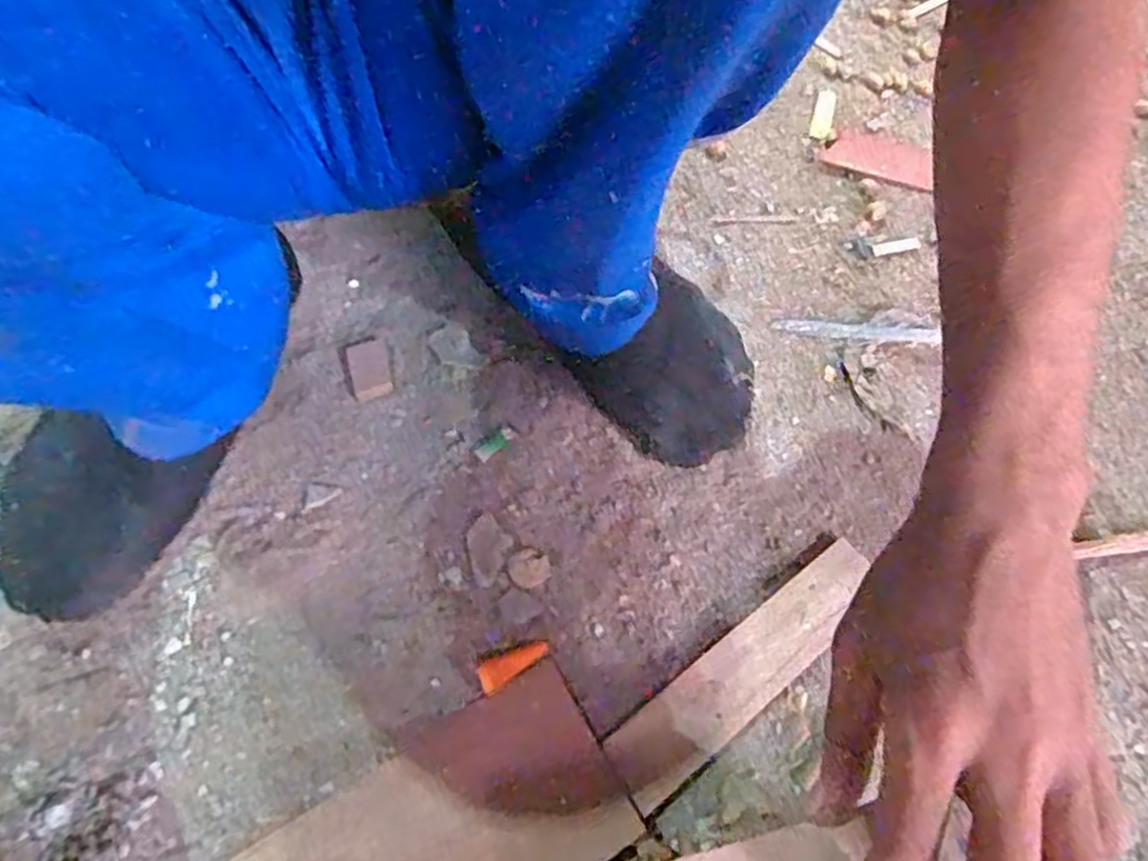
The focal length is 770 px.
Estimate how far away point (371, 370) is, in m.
0.456
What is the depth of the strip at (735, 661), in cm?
37.3
